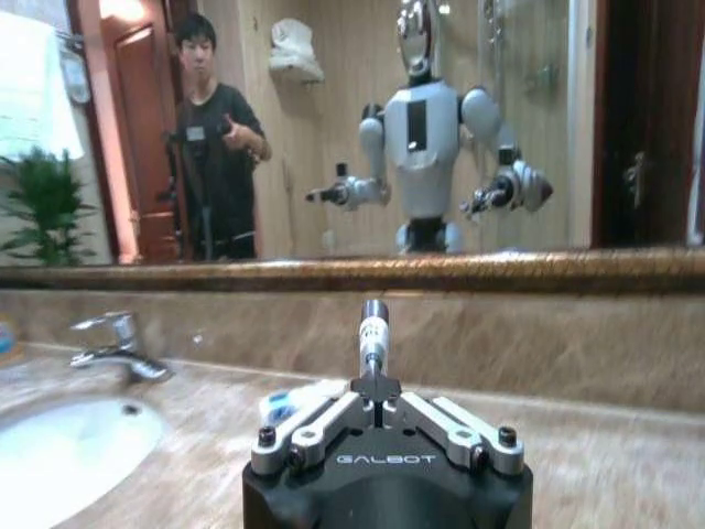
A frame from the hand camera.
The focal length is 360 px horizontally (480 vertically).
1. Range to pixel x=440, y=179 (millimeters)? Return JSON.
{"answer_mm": 1365}
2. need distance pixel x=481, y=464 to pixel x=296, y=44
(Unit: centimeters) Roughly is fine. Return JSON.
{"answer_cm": 285}
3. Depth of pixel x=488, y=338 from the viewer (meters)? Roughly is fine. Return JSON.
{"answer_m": 0.56}
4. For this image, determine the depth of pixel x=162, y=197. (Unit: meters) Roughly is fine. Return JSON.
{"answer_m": 2.32}
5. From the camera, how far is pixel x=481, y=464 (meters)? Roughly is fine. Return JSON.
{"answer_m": 0.12}
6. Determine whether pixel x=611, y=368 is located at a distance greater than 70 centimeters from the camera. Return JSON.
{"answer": false}
